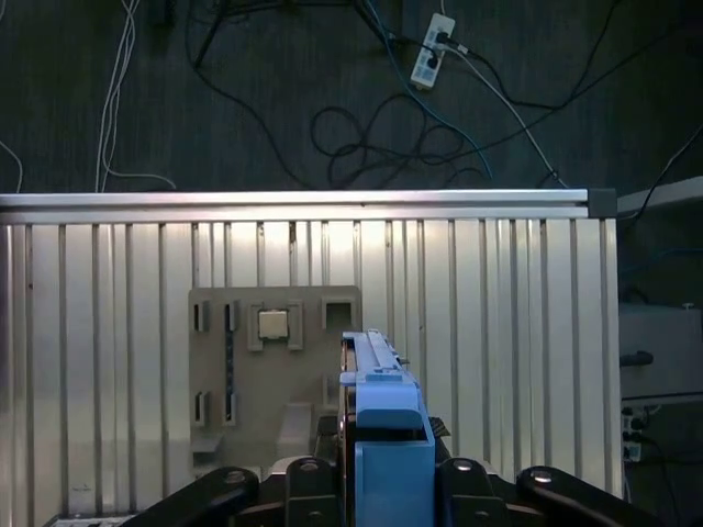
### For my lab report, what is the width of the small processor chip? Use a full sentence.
The small processor chip is roughly 3 cm across.

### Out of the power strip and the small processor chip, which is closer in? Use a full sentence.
The power strip and the small processor chip differ in depth, and the closer of them is the small processor chip.

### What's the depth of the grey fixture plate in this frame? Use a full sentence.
The grey fixture plate sits 53 cm from the camera.

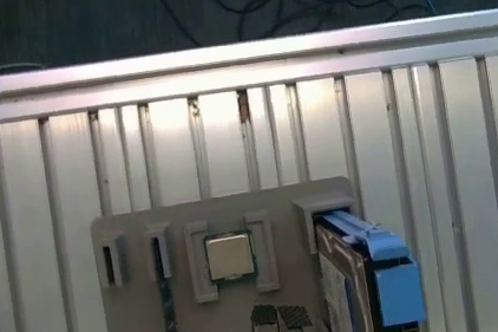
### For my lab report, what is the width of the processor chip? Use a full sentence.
The processor chip is roughly 3 cm across.

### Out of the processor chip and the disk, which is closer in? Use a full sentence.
The processor chip and the disk differ in depth, and the closer of them is the disk.

